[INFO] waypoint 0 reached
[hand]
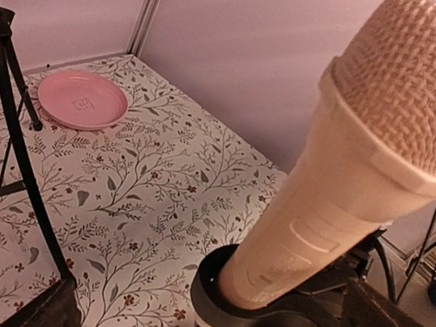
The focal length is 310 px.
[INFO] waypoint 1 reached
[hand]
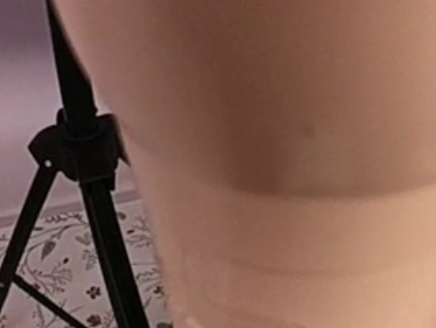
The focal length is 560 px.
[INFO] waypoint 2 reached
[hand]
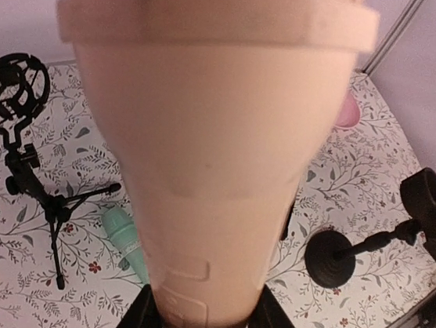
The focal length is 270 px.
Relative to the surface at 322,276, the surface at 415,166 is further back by 9.2 in.
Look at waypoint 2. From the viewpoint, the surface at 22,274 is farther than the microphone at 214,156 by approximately 10.6 in.
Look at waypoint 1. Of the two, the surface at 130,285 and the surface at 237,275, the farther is the surface at 130,285.
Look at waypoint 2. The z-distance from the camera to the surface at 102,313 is 12.6 in.
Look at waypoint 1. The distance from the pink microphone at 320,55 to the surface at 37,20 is 24.0 in.
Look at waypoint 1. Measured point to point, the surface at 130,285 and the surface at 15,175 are 16.3 in apart.
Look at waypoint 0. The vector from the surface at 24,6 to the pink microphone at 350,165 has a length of 27.4 in.
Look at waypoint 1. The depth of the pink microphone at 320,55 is 1.5 in.
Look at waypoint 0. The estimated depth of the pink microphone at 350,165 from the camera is 2.7 in.
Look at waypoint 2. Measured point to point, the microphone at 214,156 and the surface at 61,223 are 15.7 in apart.
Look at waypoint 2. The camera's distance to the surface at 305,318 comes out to 15.1 in.
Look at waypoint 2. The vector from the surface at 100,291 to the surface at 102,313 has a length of 1.3 in.
